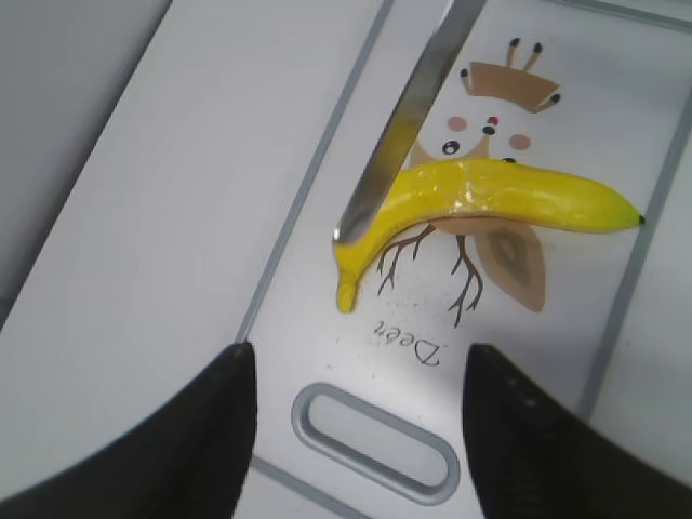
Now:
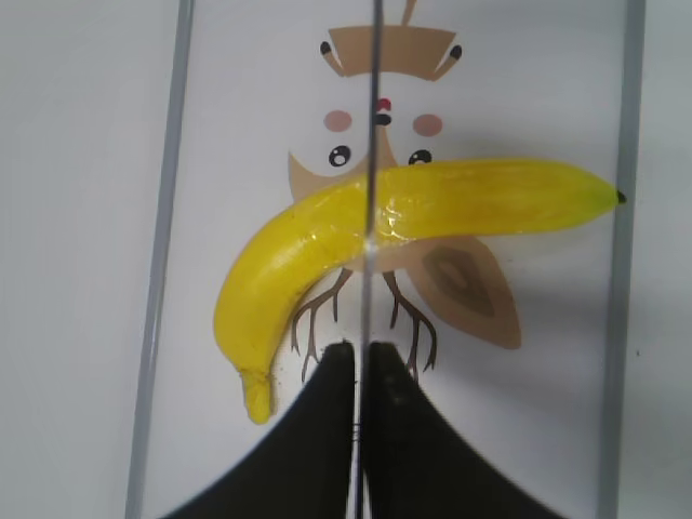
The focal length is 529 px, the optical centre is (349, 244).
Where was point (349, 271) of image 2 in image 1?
[433, 227]
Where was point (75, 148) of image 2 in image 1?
[270, 98]
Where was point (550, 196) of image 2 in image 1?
[591, 205]
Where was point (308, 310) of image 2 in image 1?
[396, 247]
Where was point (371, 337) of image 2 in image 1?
[436, 278]
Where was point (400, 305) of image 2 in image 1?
[462, 260]
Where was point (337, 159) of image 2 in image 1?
[448, 149]
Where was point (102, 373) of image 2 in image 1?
[242, 251]
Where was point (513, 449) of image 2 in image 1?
hidden
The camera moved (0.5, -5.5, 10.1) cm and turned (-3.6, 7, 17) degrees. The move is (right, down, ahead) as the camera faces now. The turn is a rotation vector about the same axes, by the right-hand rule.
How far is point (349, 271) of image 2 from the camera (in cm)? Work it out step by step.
Match in image 1: (433, 227)
Lens distortion: small
Without the rotation = (433, 227) rotated by (3.6, -7, -17) degrees = (355, 180)
Shift in y = 180 - 271 = -91 px
Pixels from centre = 180 - 244 = -64 px
Depth = (focal length * move down - pixels from centre * move ahead) / shift = (529 * (-5.5) - (-64) * 10.1) / (-91) = (-2909.5 - (-646.4)) / (-91) = -2263.1 / (-91) = 24.9 cm
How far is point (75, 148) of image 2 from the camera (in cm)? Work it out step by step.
Match in image 1: (270, 98)
Lens distortion: small
Without the rotation = (270, 98) rotated by (3.6, -7, -17) degrees = (154, 98)
Shift in x = 154 - 75 = 79 px
Pixels from centre = 154 - 349 = -195 px
Depth = (focal length * move right - pixels from centre * move ahead) / shift = (529 * 0.5 - (-195) * 10.1) / 79 = (264.5 - (-1969.5)) / 79 = 2234 / 79 = 28.3 cm
